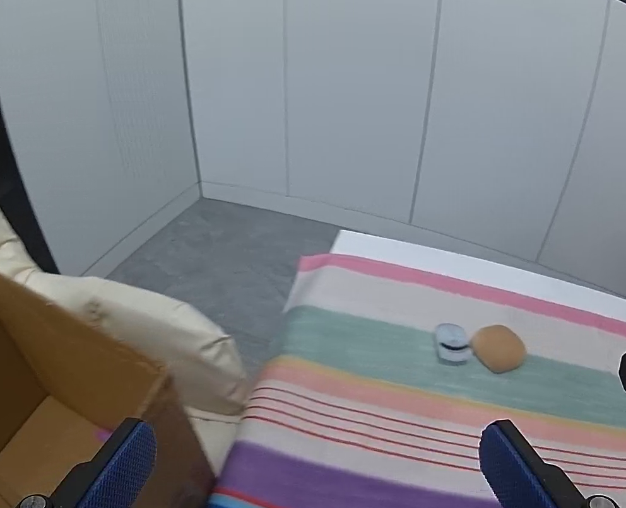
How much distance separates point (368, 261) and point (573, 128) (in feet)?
2.82

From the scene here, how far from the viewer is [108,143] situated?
3.627 feet

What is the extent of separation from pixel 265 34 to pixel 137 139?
56.1 cm

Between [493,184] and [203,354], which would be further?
[493,184]

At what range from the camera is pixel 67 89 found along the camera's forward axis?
2.912ft

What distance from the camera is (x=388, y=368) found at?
0.40m

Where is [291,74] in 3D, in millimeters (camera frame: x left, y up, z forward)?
(70, 606, 1195)

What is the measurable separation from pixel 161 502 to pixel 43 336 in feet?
0.59

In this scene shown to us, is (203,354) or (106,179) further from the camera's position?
(106,179)

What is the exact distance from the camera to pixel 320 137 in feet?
4.24

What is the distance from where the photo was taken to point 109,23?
3.049ft

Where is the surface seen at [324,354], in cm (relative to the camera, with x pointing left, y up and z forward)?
(-1.3, -10.9, 41.1)

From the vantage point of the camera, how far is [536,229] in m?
1.13

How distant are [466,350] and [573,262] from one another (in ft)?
3.35

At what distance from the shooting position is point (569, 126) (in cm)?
90.7

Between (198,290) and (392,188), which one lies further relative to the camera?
(392,188)

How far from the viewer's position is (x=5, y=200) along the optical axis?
799 millimetres

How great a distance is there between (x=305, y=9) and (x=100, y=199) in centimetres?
89.2

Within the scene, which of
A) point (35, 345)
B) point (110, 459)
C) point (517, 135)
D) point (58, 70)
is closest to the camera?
point (110, 459)

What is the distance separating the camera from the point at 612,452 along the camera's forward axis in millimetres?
291

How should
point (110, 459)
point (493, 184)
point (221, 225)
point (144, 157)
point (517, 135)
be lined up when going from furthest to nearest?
point (221, 225), point (144, 157), point (493, 184), point (517, 135), point (110, 459)

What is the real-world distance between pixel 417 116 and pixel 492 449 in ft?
3.82

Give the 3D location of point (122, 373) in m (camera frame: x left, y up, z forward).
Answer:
(0.134, -0.079, 0.236)
